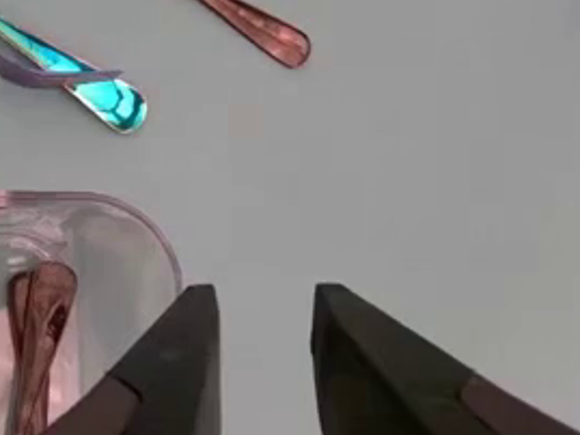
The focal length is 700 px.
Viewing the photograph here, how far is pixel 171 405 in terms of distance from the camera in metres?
0.069

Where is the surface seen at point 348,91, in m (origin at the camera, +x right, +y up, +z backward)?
(0.028, 0.064, -0.361)

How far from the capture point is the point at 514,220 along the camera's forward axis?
1.361 ft

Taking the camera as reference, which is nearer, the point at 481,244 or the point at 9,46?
the point at 9,46

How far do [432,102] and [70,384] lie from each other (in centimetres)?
23.6

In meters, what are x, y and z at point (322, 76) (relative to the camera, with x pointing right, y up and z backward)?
(0.015, 0.070, -0.354)

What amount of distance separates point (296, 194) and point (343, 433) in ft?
0.847

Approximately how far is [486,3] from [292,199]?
167 millimetres

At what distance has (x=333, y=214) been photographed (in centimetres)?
35.6

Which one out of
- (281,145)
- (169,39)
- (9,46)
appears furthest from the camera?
(281,145)

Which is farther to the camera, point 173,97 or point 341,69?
point 341,69

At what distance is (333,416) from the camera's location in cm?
9.5

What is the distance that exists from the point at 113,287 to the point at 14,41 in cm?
11.2

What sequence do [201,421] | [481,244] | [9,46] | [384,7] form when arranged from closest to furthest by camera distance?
[201,421] < [9,46] < [384,7] < [481,244]

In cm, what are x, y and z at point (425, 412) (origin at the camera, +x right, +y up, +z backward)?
(1.3, -1.9, -7.0)

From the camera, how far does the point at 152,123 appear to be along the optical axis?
310mm

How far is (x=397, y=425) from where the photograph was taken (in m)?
0.073

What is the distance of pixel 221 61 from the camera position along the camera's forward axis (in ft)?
1.073

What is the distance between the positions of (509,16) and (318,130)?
5.70 inches

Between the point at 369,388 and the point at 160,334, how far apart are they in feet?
0.086

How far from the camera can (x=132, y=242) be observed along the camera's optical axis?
30.5cm

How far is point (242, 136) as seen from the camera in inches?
13.06

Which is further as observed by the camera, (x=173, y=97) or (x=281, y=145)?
(x=281, y=145)
